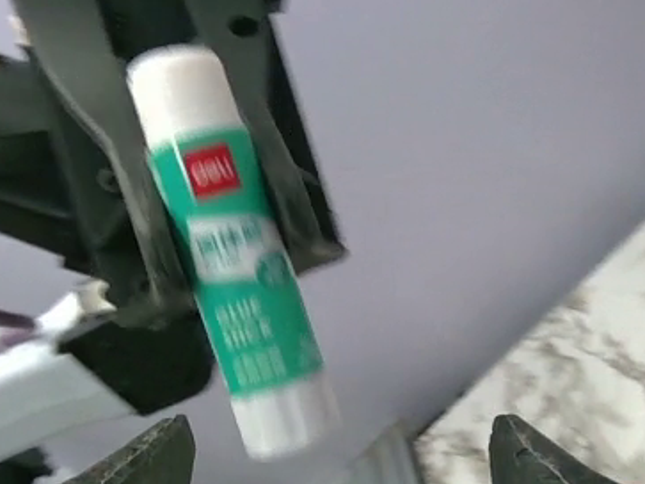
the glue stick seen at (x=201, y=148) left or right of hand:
Left.
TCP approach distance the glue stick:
2.2 cm.
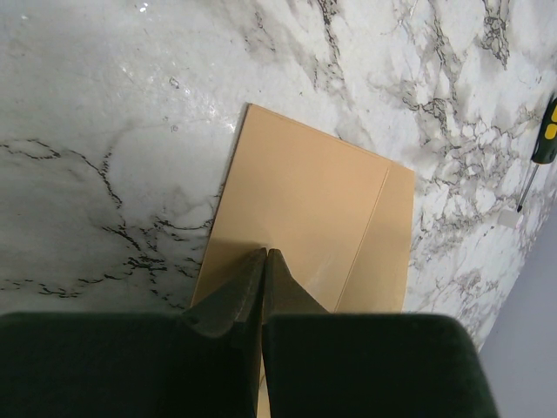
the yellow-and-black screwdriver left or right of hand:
Right.
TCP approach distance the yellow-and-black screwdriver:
23.4 cm.
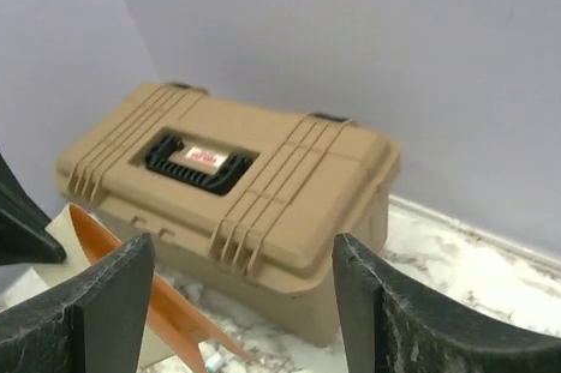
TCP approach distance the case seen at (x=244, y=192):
25.7 cm.
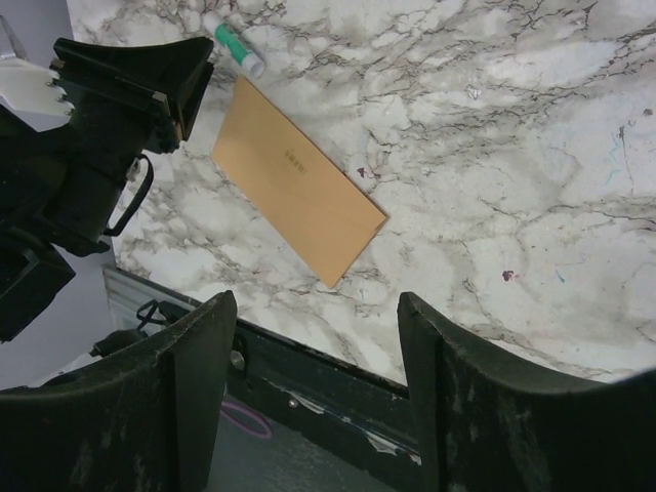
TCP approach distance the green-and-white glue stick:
35.8 cm.
